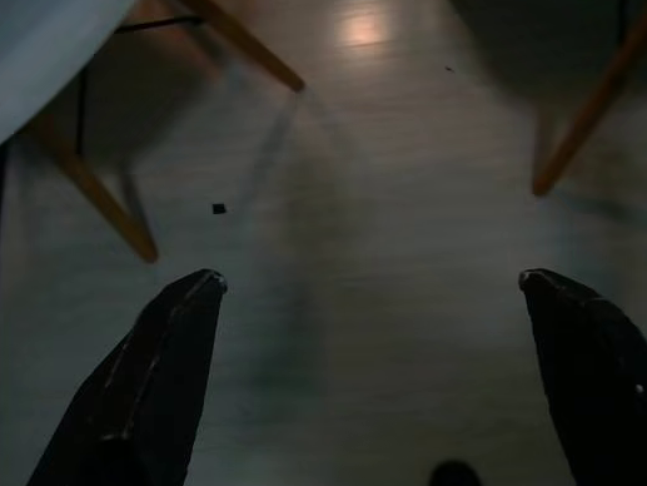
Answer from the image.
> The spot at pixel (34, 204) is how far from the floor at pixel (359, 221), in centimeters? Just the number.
55.4
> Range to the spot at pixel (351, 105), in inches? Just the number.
32.8
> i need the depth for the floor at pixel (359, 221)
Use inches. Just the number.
31.7
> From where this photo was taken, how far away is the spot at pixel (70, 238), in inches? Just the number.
33.6
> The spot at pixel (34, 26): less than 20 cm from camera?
no
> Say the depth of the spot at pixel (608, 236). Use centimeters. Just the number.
76.5
